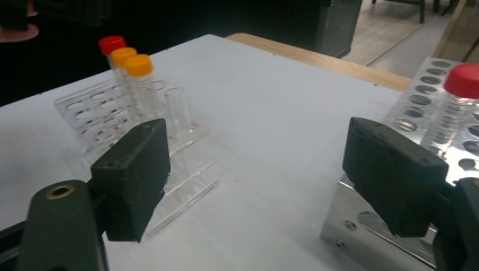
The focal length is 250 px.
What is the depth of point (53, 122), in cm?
34.2
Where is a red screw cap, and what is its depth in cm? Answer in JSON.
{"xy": [461, 85], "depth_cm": 13.1}
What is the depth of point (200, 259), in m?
0.195
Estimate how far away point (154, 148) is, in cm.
8.7
